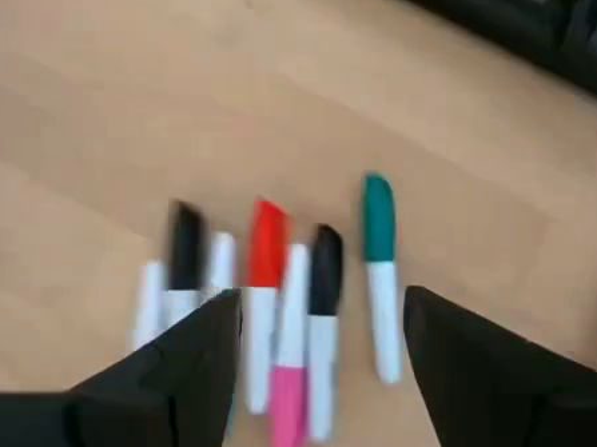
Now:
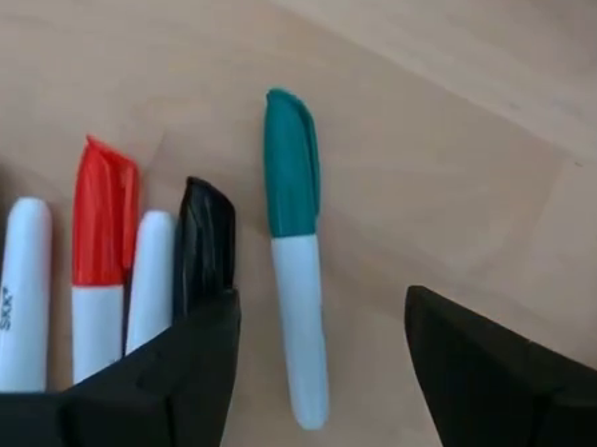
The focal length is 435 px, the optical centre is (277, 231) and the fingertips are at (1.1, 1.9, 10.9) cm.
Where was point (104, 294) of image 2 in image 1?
[266, 292]
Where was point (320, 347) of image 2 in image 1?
[396, 331]
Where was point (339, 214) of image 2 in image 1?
[409, 249]
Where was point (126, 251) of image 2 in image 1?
[280, 267]
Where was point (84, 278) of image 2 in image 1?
[256, 282]
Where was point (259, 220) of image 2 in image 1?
[358, 251]
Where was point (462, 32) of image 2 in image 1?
[483, 137]
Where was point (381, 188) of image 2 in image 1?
[436, 234]
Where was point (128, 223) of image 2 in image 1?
[283, 250]
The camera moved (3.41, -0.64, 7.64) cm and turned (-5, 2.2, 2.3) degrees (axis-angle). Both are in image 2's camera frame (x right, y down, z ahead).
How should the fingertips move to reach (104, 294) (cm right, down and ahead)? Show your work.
Same point in image 1: (266, 292)
Lens distortion: small
Without the rotation = (266, 292) rotated by (5, -2.2, -2.3) degrees = (251, 254)
Disparity in x = 251 - 104 = 147 px
Pixels from centre = 251 - 277 = -26 px
Depth = (focal length · move right - pixels from centre · move ahead) / disparity = (435 · 3.41 - (-26) · 7.64) / 147 = (1483.35 - (-198.64)) / 147 = 1681.99 / 147 = 11.4 cm
Right of the camera = (x - centre x) · depth / focal length = (104 - 277) · 11.4 / 435 = -4.5 cm
Down from the camera = (y - centre y) · depth / focal length = (294 - 231) · 11.4 / 435 = 1.7 cm
Offset = (right, down, depth) - fingertips = (-4.5, 1.7, 11.4) - (1.1, 1.9, 10.9) = (-5.6, -0.2, 0.5) cm
Between the fingers? no
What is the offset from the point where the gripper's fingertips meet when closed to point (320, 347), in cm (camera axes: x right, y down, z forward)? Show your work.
Same point in image 1: (396, 331)
Lens distortion: small
Without the rotation = (396, 331) rotated by (5, -2.2, -2.3) degrees = (380, 287)
Disparity in x = 380 - 320 = 60 px
Pixels from centre = 380 - 277 = 103 px
Depth = (focal length · move right - pixels from centre · move ahead) / disparity = (435 · 3.41 - 103 · 7.64) / 60 = (1483.35 - 786.92) / 60 = 696.43 / 60 = 11.6 cm
Right of the camera = (x - centre x) · depth / focal length = (320 - 277) · 11.6 / 435 = 1.1 cm
Down from the camera = (y - centre y) · depth / focal length = (347 - 231) · 11.6 / 435 = 3.1 cm
Offset = (right, down, depth) - fingertips = (1.1, 3.1, 11.6) - (1.1, 1.9, 10.9) = (0.0, 1.2, 0.7) cm
Between the fingers? maybe
